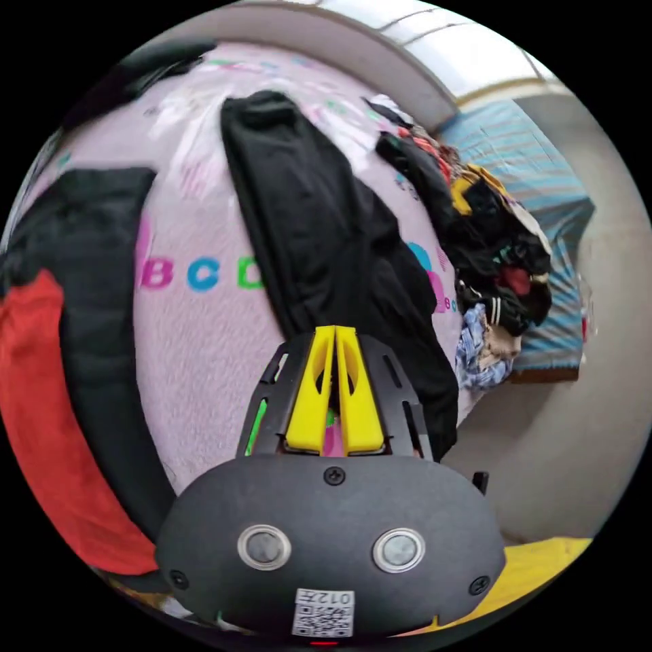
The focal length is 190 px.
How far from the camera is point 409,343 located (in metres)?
0.402

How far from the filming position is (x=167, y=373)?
0.191 metres

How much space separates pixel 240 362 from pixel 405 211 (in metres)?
0.651

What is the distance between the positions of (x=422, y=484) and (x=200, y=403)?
0.256 m

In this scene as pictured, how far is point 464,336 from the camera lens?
2.092 ft

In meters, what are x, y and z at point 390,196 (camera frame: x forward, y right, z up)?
(0.501, 0.200, 0.429)

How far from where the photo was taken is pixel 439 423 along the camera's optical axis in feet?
1.392

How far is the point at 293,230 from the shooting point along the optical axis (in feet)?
0.927

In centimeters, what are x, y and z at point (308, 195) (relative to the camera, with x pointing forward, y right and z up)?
(30.1, -3.6, 25.2)

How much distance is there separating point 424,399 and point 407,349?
5.24 inches

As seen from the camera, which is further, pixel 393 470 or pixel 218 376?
pixel 218 376

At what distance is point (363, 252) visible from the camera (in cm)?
35.9

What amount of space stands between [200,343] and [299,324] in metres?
0.144

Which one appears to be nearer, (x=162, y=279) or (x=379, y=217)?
(x=162, y=279)

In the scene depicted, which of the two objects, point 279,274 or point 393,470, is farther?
point 279,274

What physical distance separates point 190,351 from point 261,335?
0.100 m

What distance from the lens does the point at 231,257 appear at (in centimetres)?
23.9

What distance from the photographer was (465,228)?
0.639 m

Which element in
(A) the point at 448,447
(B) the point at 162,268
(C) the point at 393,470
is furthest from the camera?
(A) the point at 448,447

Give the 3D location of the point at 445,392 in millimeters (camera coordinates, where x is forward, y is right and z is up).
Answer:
(440, 313, -161)

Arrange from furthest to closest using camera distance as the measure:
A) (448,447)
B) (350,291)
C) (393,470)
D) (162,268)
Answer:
(448,447) > (350,291) > (162,268) > (393,470)

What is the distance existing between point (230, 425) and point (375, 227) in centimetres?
45.2

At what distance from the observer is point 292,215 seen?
28.2cm
